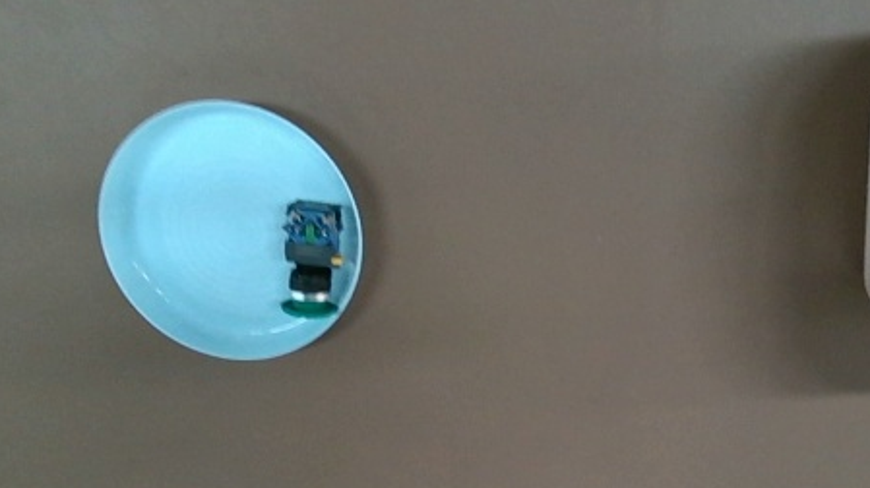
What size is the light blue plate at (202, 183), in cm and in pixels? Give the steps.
True span ≈ 18.4 cm
Opposite edges: (99, 230), (359, 230)
Span in pixels = 359 - 99 = 260 px
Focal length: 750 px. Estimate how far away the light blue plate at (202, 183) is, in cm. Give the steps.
Distance from the camera = focal length × true span / span in pixels = 750 × 18.4 / 260 = 53.1 cm
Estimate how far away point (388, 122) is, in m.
0.512
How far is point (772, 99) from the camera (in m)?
0.497
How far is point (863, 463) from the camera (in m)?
0.580
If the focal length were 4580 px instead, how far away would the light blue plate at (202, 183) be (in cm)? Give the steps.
Distance from the camera = focal length × true span / span in pixels = 4580 × 18.4 / 260 = 324.1 cm
